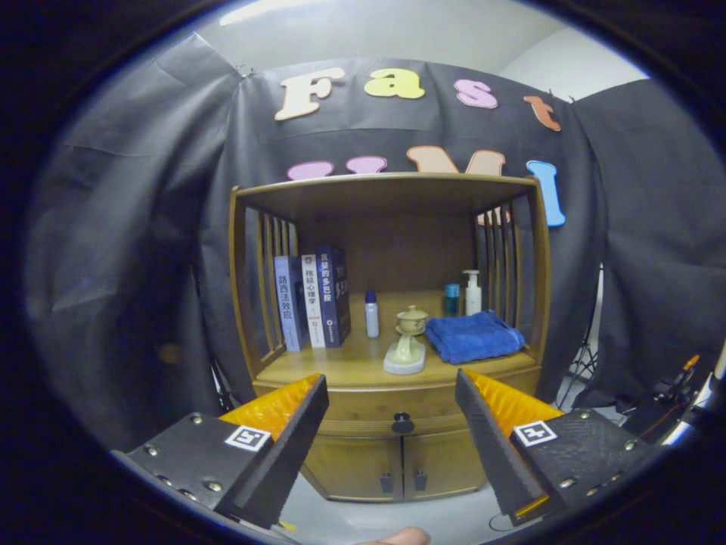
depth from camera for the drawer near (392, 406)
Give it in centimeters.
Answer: 36.5 centimetres
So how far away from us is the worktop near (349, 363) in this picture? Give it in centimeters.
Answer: 48.1 centimetres
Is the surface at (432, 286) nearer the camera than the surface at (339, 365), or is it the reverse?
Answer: the surface at (339, 365)
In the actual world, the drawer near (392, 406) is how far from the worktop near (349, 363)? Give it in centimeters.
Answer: 14.7 centimetres
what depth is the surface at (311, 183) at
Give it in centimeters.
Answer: 40.4 centimetres
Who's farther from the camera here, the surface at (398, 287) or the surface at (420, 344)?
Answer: the surface at (398, 287)
